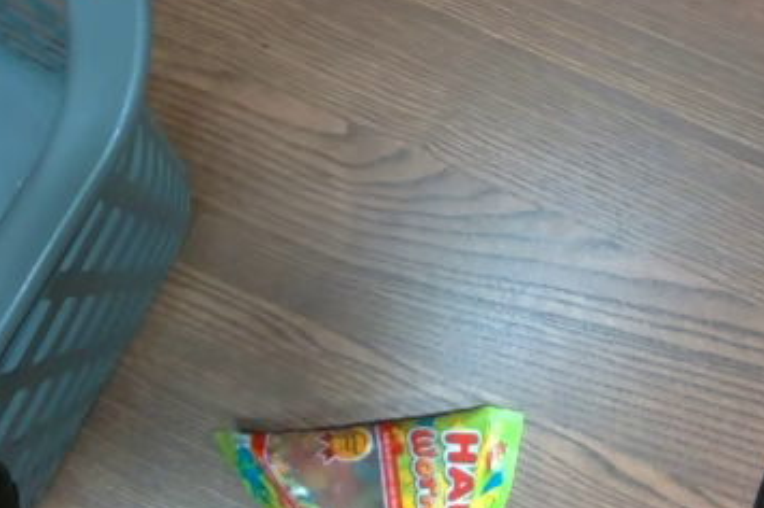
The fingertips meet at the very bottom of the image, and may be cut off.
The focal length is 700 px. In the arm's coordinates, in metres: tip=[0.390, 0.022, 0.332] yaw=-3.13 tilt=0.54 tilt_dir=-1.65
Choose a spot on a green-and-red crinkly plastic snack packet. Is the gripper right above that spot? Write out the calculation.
Green-and-red crinkly plastic snack packet: at (382, 494)
Where the gripper would land: (350, 354)
Offset right in the image ≈ 0.018 m
Offset up in the image ≈ -0.075 m
Image right, in the arm's axes = (cos(yaw), sin(yaw)) = (cos(-3.13), sin(-3.13)) = (-1.000, -0.012)
Image up, in the arm's axes = (-sin(yaw), cos(yaw)) = (0.012, -1.000)
Move = offset right × image right + offset up × image up = 0.018 × (-1.000, -0.012) + (-0.075) × (0.012, -1.000) = (-0.019, 0.075) m
Goal = tip + move = (0.390, 0.022) + (-0.019, 0.075) = (0.371, 0.097) m
Distance to move = √((-0.019)² + 0.075²) = 0.077 m
Lined up (within 0.02 m)? 0.077 ≥ 0.02, so no
